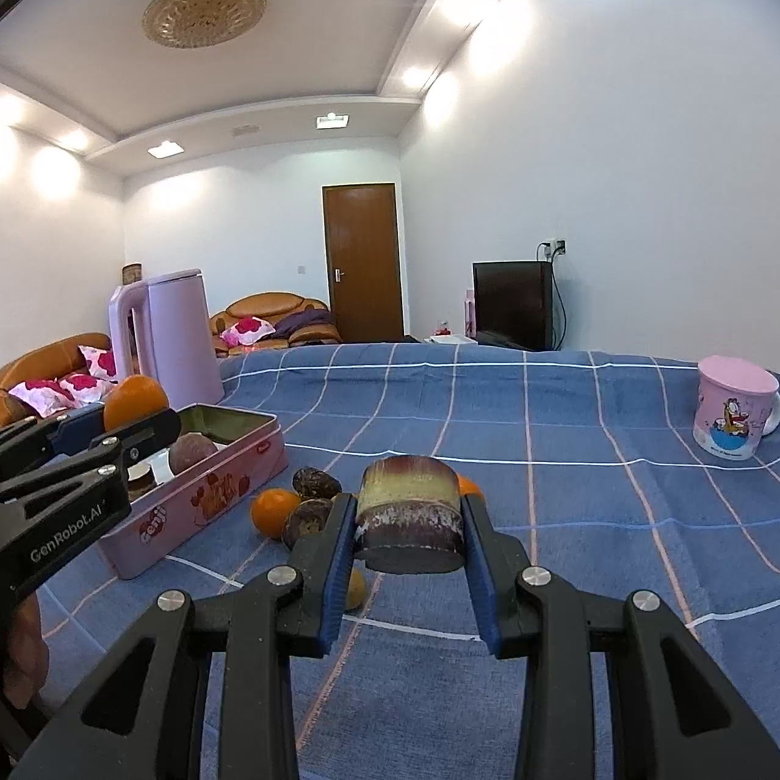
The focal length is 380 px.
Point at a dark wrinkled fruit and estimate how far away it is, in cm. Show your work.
Location: (314, 483)
Edges: (292, 482), (340, 483)
Apparent span = sqrt((340 - 292)^2 + (483 - 482)^2) = 48 px
Actual span: about 3.6 cm
Distance = focal length * actual span / apparent span = 380 * 3.6 / 48 = 28.5 cm
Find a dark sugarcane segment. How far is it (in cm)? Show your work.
Location: (408, 505)
Edges: (357, 515), (461, 515)
Apparent span = 461 - 357 = 104 px
Actual span: about 2.9 cm
Distance = focal length * actual span / apparent span = 380 * 2.9 / 104 = 10.6 cm
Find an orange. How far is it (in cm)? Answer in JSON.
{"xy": [273, 505], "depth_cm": 23.6}
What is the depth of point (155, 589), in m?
0.182
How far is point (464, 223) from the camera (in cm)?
254.7
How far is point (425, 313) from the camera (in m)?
3.876
